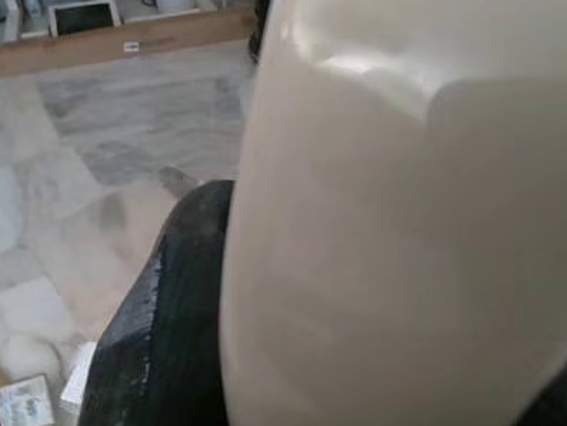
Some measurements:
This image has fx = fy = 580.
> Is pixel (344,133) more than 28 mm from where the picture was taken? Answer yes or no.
yes
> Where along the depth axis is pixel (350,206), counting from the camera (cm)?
about 6.2 cm
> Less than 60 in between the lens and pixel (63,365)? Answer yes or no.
yes
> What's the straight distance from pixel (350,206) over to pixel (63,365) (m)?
about 1.010 m
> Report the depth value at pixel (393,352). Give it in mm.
about 67 mm
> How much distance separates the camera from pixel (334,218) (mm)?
about 64 mm
